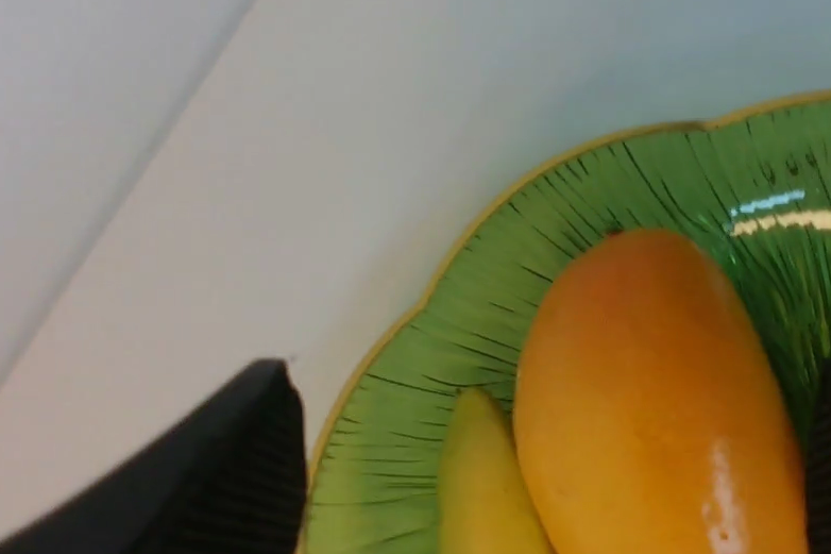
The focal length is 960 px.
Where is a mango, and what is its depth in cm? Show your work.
Location: (649, 403)
Opposite edges: (514, 408), (779, 391)
Apparent span = sqrt((779 - 514)^2 + (408 - 391)^2) = 266 px
Real span: about 6.1 cm
Depth = focal length * real span / apparent span = 960 * 6.1 / 266 = 22.0 cm
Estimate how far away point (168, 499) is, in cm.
8.3
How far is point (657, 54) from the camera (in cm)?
29.7
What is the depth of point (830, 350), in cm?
25.4
